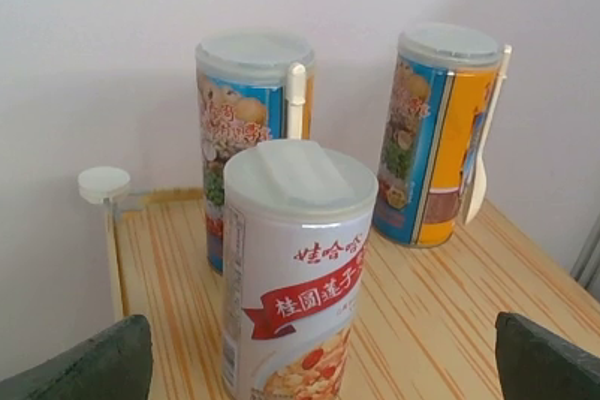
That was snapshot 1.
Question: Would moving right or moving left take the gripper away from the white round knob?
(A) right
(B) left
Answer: (A)

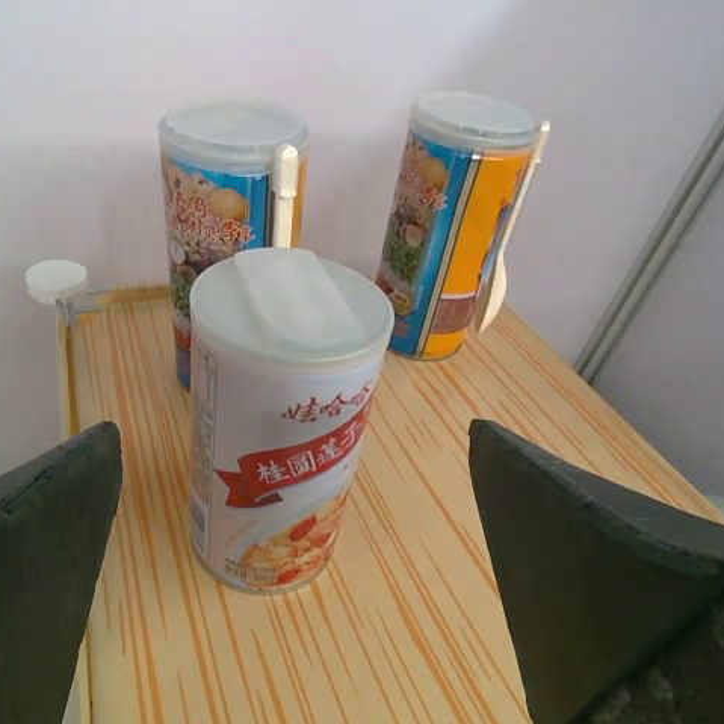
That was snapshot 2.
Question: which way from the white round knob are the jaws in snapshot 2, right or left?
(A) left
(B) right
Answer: (B)

